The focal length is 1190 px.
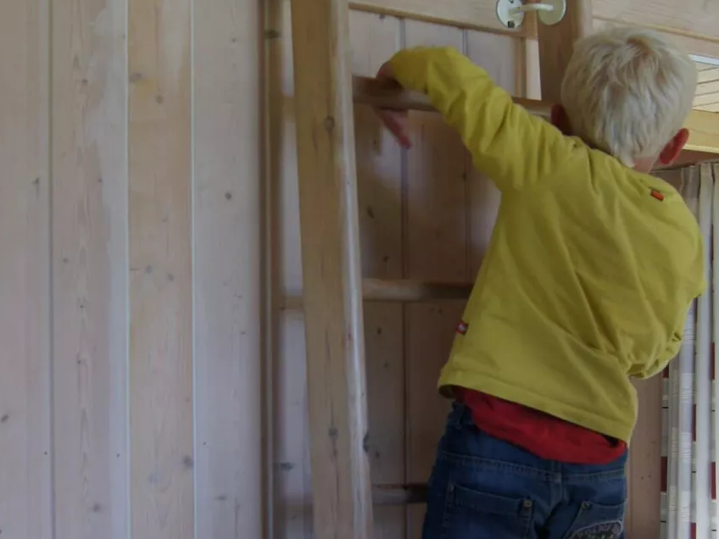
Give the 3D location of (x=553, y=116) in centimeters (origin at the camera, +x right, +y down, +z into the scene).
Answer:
(30, -24, 190)

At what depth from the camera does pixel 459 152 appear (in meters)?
2.10

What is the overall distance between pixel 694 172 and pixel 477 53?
2.75m

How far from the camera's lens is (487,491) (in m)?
1.64

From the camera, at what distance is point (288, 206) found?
188cm

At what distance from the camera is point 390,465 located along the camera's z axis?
199 centimetres

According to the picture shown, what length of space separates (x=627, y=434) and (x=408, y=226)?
543 millimetres

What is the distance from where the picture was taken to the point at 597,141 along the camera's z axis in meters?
1.77

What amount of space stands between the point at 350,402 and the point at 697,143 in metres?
3.04

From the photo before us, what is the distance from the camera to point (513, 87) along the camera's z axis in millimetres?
2173

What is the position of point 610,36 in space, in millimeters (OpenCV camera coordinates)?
(370, -344, 1792)

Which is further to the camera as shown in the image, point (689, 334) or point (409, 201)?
point (689, 334)

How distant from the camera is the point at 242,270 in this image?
183cm

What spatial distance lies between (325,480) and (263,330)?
0.26 m

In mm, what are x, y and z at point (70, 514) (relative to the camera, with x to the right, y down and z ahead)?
(-402, 342, 1646)

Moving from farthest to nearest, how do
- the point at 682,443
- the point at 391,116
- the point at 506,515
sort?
1. the point at 682,443
2. the point at 391,116
3. the point at 506,515

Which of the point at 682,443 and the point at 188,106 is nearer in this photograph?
the point at 188,106

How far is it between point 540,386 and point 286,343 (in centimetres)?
42

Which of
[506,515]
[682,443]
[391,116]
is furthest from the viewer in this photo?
[682,443]

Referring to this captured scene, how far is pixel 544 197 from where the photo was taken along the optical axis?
5.59 ft

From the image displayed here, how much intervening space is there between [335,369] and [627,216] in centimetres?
47

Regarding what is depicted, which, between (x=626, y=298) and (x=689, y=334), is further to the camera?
(x=689, y=334)

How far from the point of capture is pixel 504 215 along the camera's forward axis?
5.75 feet
